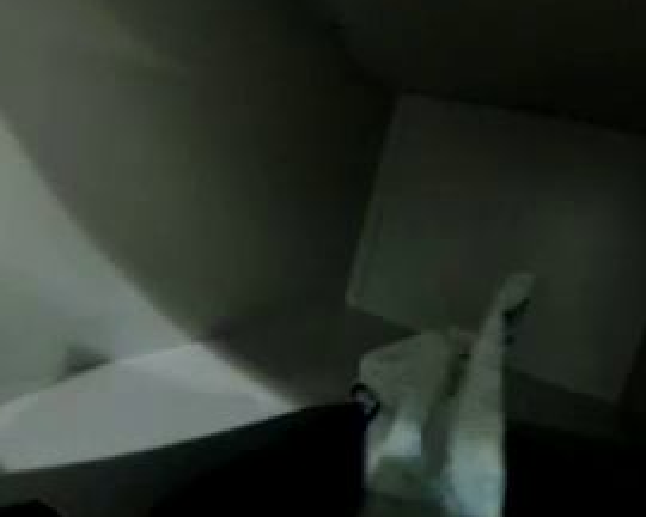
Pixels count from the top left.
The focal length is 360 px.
point 309,202 distance from lens: 28.7 centimetres
point 441,319 observed depth: 32.7 centimetres
camera-to-point 94,276 distance: 17.2 centimetres
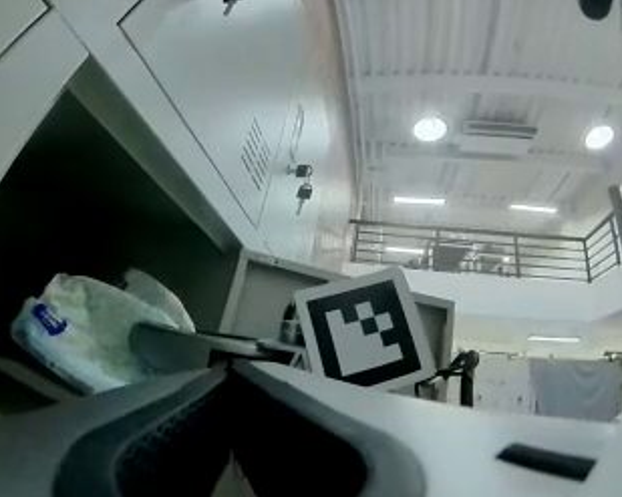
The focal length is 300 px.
point 433,212 distance from lens: 595.0 centimetres
point 317,163 observed depth: 67.2 centimetres
camera-to-point 468,37 distance: 341.9 centimetres
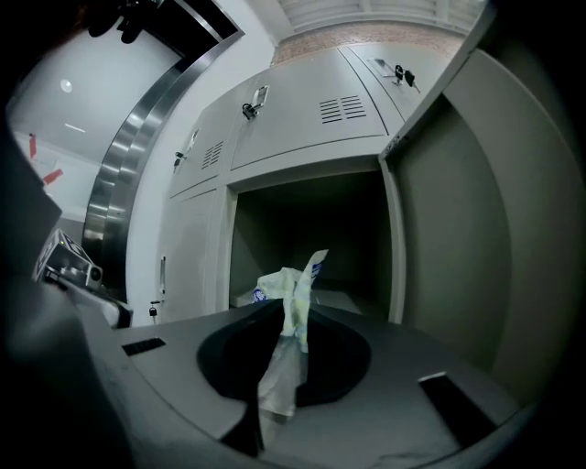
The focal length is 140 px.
point 186,208 distance from lens: 28.7 centimetres
point 405,282 observed depth: 10.8 centimetres
camera-to-point 224,207 distance: 23.0 centimetres
